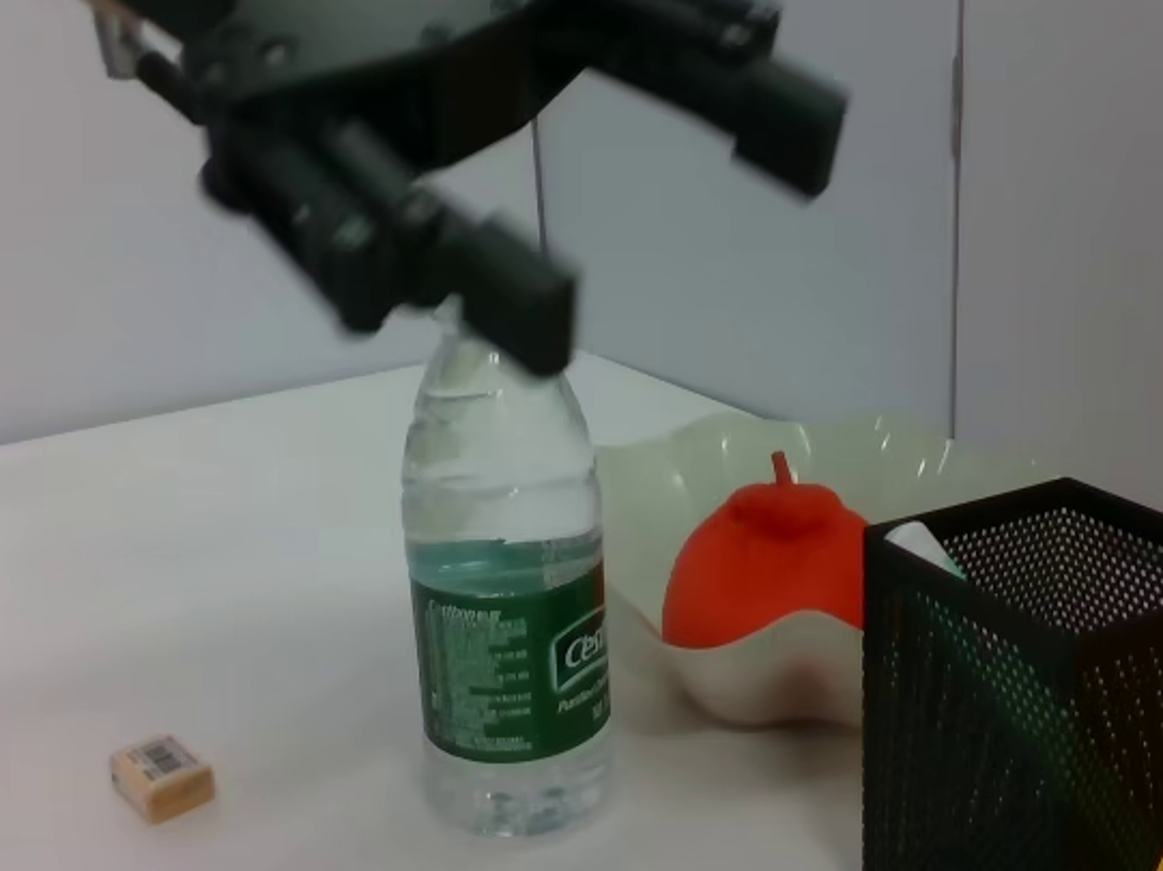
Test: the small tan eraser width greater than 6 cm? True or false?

False

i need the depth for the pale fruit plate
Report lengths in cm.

41.2 cm

